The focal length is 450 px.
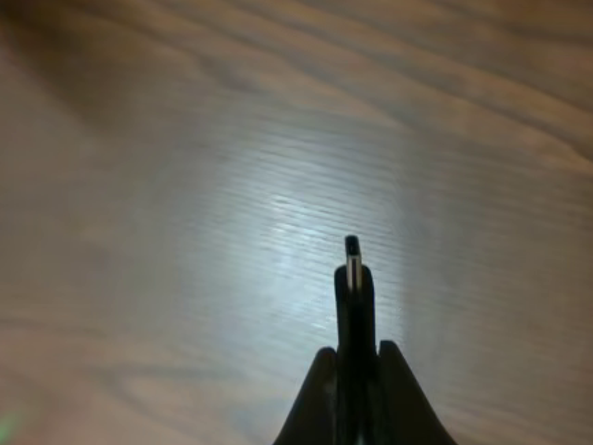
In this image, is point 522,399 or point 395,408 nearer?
point 395,408

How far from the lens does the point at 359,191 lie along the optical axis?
22.0 centimetres

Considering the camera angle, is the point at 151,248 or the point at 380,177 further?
the point at 151,248

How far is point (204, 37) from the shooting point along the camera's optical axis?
0.679ft

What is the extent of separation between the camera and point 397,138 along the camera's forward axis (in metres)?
0.20

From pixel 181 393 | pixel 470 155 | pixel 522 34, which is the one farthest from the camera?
pixel 181 393

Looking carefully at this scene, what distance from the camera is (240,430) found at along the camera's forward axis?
31.6 cm

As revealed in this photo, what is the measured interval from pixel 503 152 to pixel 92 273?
244mm

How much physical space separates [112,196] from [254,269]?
8.7 centimetres

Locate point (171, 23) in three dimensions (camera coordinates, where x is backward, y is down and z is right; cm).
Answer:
(-20.8, -9.1, -5.6)

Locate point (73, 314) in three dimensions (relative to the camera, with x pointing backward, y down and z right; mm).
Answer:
(-303, 59, -143)

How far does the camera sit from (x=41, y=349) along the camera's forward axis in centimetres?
32.5

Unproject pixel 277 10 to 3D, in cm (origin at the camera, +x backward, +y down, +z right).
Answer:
(-19.4, -9.3, -0.8)

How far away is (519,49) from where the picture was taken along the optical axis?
0.579ft

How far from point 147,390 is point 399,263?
0.665ft

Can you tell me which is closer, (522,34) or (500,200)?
(522,34)

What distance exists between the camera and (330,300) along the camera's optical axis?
9.88 inches

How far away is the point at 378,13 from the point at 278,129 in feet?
0.23

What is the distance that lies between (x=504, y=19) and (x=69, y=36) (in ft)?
0.66

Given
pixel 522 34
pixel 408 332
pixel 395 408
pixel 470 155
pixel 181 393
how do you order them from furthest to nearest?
pixel 181 393 > pixel 408 332 > pixel 470 155 > pixel 522 34 > pixel 395 408

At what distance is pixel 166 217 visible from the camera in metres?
0.25

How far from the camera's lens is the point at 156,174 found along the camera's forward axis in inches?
9.60

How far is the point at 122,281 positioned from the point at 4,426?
199 mm
